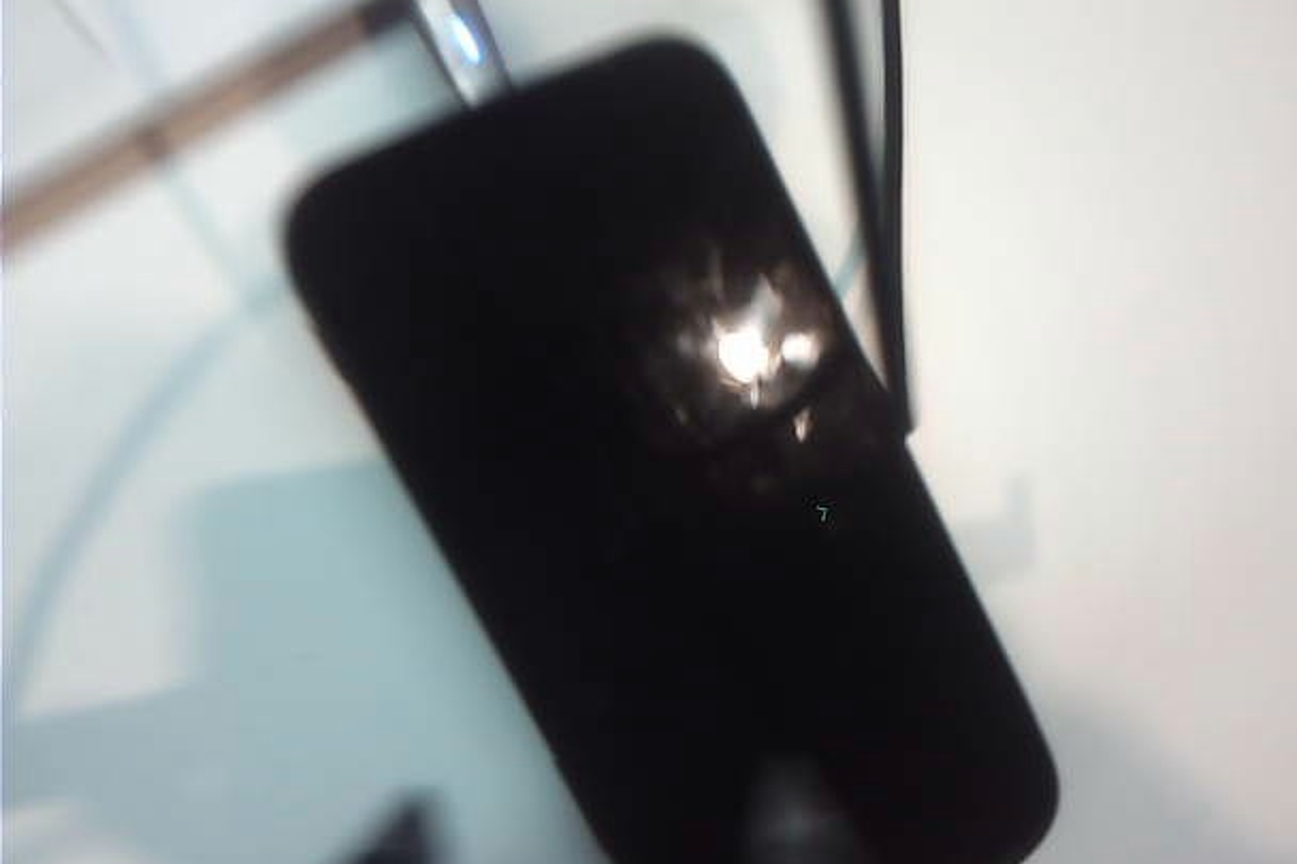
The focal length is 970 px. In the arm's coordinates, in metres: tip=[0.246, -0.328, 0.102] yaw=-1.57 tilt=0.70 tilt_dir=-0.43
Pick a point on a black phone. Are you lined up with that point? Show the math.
Black phone: pixel (566, 293)
Going straight down, the gripper lands at: (503, 705)
Gap right in the image ≈ 0.004 m
Gap up in the image ≈ 0.065 m
Image right, in the arm's axes = (cos(yaw), sin(yaw)) = (cos(-1.57), sin(-1.57)) = (0.001, -1.000)
Image up, in the arm's axes = (-sin(yaw), cos(yaw)) = (1.000, 0.001)
Move = gap right × image right + gap up × image up = 0.004 × (0.001, -1.000) + 0.065 × (1.000, 0.001) = (0.065, -0.004) m
Goal = tip + move = (0.246, -0.328) + (0.065, -0.004) = (0.311, -0.332) m
Length of the move = √(0.065² + (-0.004)²) = 0.065 m
Lined up (within 0.02 m)? 0.065 ≥ 0.02, so no
